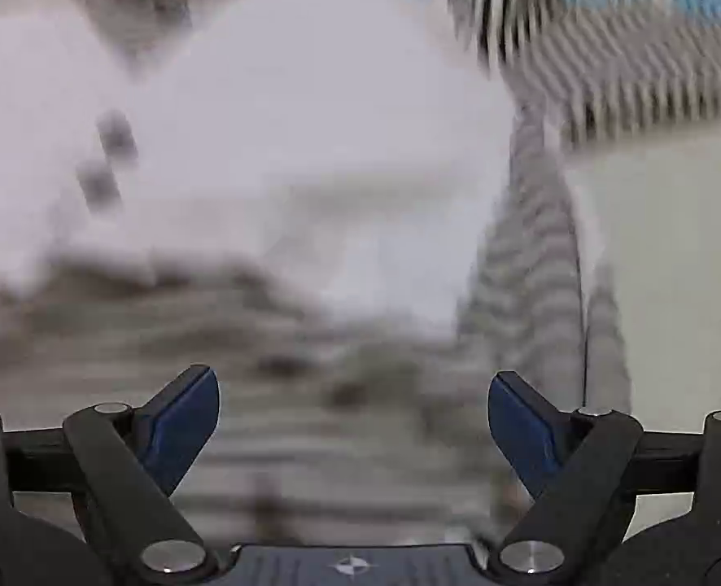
Question: Give me the range from the camera to the surface at <21, 86>. Measure in inches.
Answer: 14.8

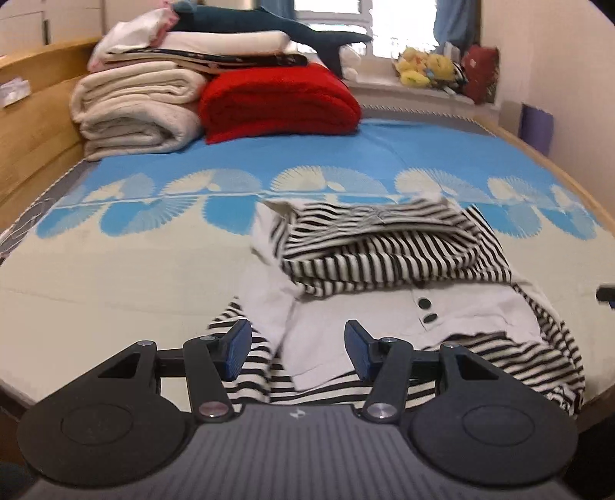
Question: Give me the range from the camera to the surface at <128, 315>. Measure in inches.
Answer: 14.6

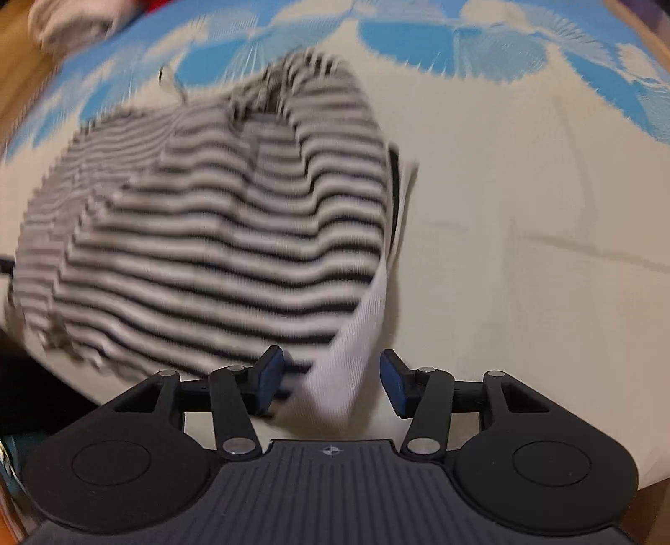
Question: Give me the range from the camera to the surface at <413, 365>. Measure in inches.
Answer: 7.4

